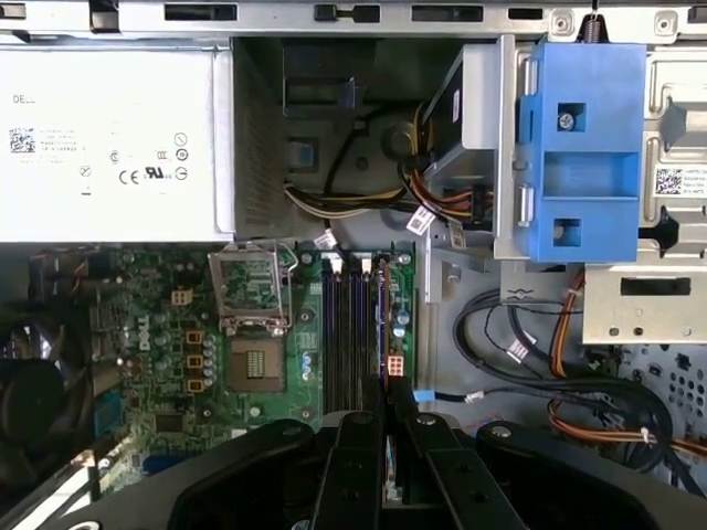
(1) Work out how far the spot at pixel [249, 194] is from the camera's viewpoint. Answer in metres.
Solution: About 0.201 m
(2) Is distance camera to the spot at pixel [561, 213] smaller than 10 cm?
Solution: No
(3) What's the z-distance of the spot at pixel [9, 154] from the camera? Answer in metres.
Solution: About 0.176 m
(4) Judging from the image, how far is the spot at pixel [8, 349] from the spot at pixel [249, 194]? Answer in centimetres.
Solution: About 14.4 cm
